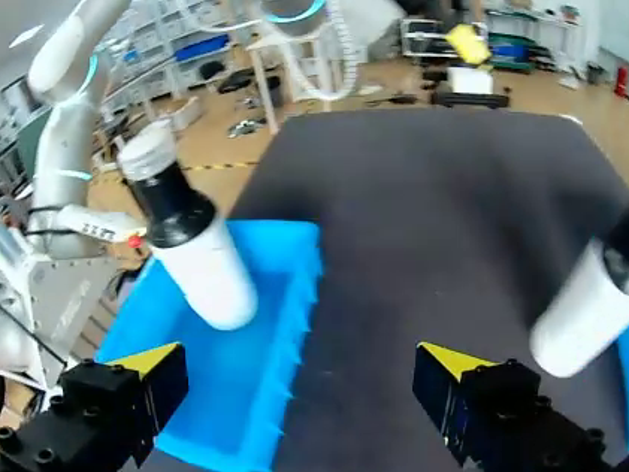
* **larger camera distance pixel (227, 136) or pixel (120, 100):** pixel (120, 100)
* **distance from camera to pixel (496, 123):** 0.5 m
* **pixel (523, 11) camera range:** 2.5 m
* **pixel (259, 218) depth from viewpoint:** 0.4 m
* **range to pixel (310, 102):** 2.7 m
